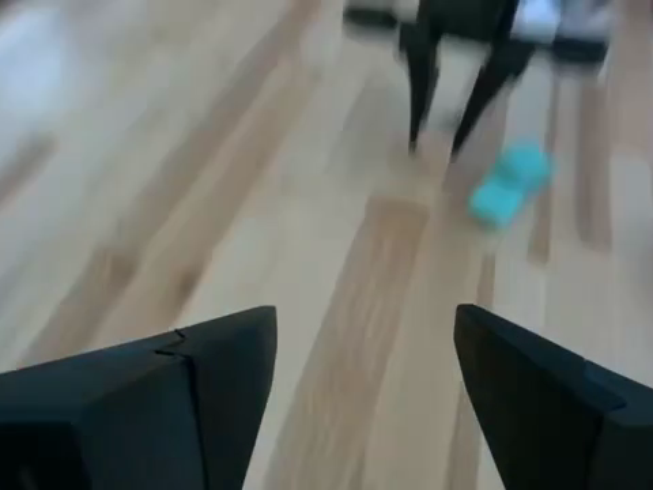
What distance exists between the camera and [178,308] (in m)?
0.28

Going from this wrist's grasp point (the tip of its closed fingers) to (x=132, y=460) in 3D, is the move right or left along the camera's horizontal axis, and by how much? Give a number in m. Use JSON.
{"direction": "left", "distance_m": 0.030}

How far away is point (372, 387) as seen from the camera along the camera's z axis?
25.6 centimetres

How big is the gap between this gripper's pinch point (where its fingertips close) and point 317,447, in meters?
0.16

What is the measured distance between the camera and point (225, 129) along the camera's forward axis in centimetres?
38.1

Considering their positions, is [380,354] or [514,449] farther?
[380,354]

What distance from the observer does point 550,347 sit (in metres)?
0.08

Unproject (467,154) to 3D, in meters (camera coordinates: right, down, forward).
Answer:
(0.118, -0.076, 0.369)

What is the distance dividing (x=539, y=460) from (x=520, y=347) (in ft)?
0.06

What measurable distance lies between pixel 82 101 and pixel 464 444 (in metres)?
0.42

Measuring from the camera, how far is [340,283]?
295mm

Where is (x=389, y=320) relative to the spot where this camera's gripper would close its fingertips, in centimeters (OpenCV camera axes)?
(3.0, 2.8, 17.1)

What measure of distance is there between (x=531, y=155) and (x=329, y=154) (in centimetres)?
15.4

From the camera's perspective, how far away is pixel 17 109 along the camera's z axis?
0.39m

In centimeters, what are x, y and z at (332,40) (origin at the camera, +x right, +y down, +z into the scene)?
(0.6, -21.5, 46.4)

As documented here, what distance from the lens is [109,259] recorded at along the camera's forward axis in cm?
30.4

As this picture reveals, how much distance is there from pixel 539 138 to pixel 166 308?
13.11 inches

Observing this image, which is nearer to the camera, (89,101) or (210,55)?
(89,101)

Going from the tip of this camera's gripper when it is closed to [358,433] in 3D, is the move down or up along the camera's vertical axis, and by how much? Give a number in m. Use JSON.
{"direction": "down", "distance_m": 0.084}

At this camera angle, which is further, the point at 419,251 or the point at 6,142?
the point at 6,142

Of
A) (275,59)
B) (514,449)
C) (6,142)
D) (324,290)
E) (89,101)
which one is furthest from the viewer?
(275,59)

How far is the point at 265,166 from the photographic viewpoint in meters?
0.36

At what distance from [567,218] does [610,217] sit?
3.3 centimetres

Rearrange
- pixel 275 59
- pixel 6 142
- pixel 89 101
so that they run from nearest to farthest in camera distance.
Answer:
pixel 6 142
pixel 89 101
pixel 275 59

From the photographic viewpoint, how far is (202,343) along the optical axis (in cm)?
7.3

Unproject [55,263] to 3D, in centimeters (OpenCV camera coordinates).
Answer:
(-18.8, 1.3, 30.2)
